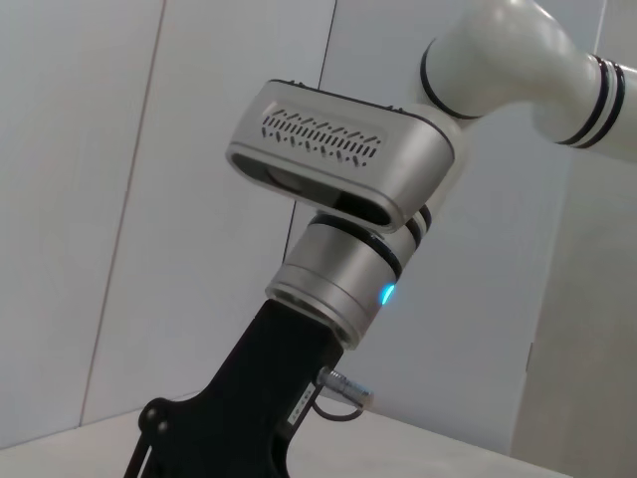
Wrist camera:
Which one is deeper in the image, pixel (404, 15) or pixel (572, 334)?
pixel (572, 334)
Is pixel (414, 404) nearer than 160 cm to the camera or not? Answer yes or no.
yes
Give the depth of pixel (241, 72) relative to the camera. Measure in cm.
73.9 cm
